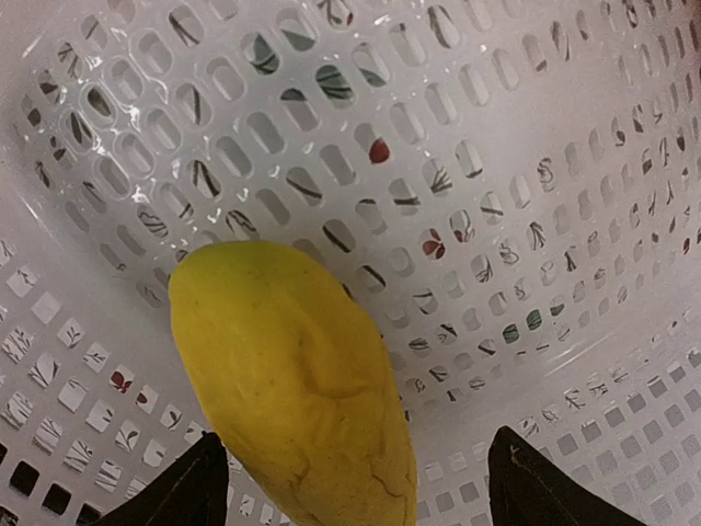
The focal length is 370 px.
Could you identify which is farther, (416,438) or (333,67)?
(416,438)

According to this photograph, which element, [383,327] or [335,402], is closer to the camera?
[335,402]

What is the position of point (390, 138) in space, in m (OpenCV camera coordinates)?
(0.009, -0.029, 0.085)

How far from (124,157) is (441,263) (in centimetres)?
9.0

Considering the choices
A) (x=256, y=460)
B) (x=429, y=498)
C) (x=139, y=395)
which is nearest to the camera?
(x=256, y=460)

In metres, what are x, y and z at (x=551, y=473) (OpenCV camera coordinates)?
(0.043, 0.046, 0.064)

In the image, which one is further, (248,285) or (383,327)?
(383,327)

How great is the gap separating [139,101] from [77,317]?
0.063 meters

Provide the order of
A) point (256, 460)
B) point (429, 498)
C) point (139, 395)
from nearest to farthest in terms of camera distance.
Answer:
point (256, 460), point (139, 395), point (429, 498)

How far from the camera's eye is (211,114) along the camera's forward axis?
77 millimetres

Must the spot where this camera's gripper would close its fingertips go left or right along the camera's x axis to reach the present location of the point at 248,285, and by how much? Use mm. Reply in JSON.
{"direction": "left", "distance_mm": 22}

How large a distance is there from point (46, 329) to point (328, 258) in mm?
82

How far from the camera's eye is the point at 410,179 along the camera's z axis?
0.091m

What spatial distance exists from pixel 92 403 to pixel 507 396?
0.143 m

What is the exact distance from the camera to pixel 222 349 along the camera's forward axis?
7.0 cm

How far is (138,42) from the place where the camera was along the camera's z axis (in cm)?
6.5

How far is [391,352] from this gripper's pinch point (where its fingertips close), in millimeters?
36

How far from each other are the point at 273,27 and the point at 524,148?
0.225ft

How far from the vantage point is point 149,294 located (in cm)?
10.0

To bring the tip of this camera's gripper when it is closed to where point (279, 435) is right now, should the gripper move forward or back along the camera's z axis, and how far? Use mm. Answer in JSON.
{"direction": "back", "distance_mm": 24}

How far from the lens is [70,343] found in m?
0.082

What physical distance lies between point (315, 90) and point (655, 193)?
0.115m

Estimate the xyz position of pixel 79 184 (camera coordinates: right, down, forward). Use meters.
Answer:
(-0.073, -0.020, 0.080)

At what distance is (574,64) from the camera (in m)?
0.077

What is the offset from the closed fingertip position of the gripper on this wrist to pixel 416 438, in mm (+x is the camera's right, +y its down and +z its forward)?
(25, 20, 45)

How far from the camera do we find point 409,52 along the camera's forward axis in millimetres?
75

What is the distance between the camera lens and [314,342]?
0.075 metres
